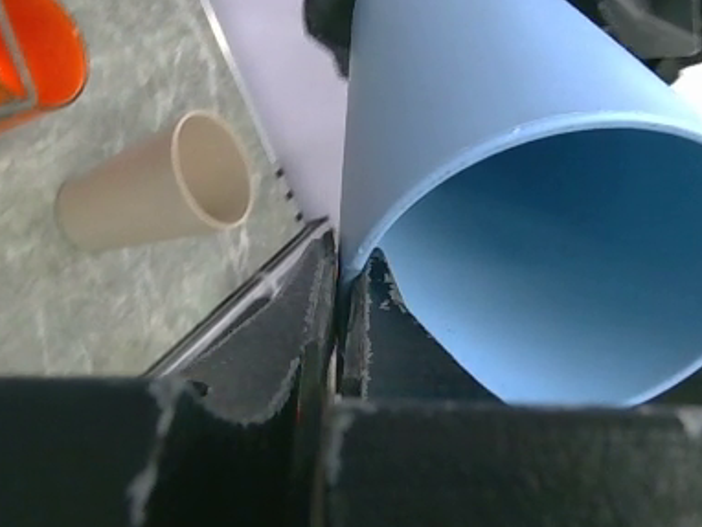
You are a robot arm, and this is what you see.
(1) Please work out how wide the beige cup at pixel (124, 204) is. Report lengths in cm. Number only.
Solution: 7.2
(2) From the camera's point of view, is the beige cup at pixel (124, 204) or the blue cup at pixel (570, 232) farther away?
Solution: beige cup
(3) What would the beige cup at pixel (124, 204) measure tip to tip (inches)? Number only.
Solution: 5.6
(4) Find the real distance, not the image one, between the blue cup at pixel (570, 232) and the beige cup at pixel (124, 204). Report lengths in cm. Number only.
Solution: 38.9
